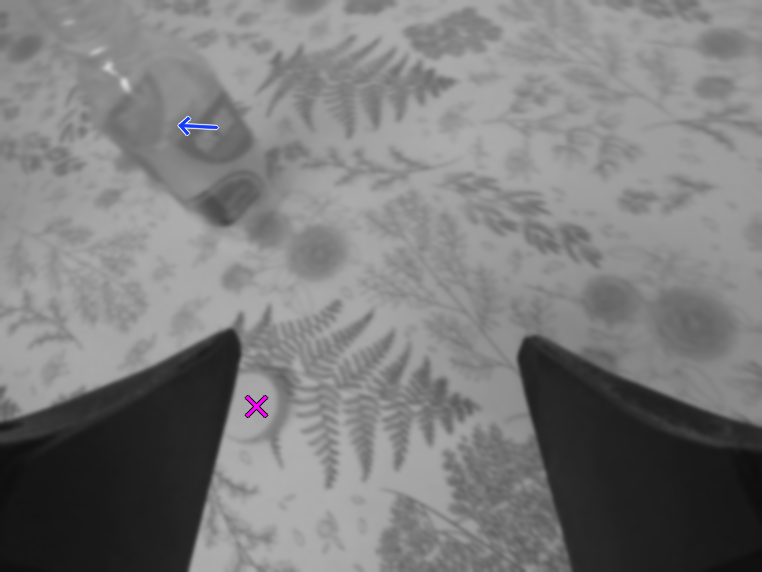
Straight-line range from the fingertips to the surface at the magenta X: 14.8 centimetres.
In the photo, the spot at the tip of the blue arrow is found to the left of the gripper.
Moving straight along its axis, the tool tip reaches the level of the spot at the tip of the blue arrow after 12.5 centimetres.
